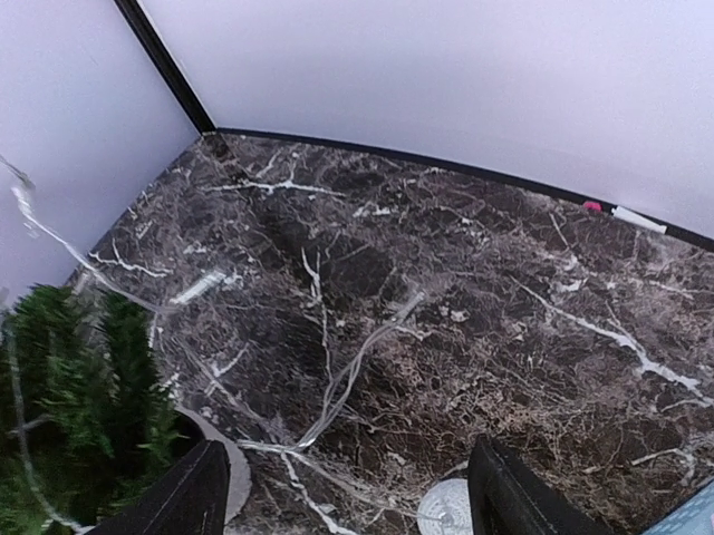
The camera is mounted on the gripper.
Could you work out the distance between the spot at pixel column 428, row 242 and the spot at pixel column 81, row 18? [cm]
about 73.8 cm

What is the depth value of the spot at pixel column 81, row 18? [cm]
about 49.1 cm

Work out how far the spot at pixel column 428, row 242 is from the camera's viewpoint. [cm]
about 38.0 cm

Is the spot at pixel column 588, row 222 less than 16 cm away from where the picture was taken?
no

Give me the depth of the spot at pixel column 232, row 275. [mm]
about 444 mm

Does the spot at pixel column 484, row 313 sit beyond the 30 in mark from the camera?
no

